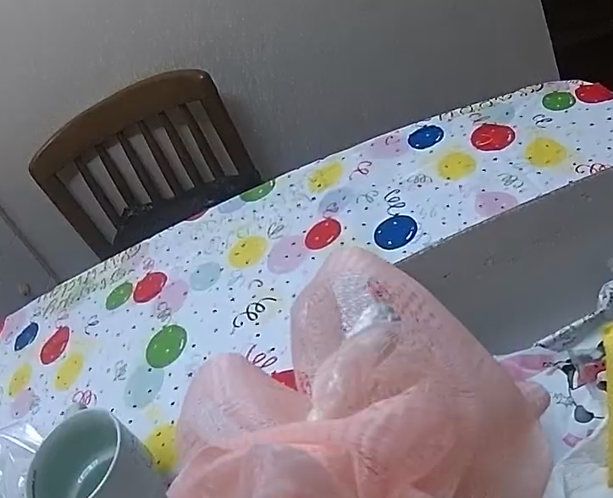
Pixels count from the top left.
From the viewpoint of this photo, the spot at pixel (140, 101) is 1.22 meters away.
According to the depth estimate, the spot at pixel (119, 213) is 1.39 meters from the camera.
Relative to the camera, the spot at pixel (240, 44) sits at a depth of 1.25 meters.
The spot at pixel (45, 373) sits 0.61 meters from the camera.
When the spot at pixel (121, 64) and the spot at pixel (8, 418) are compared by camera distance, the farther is the spot at pixel (121, 64).
